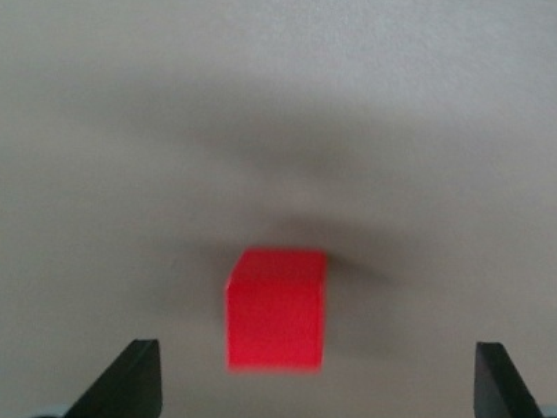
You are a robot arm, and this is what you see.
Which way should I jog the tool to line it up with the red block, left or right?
Left, I think.
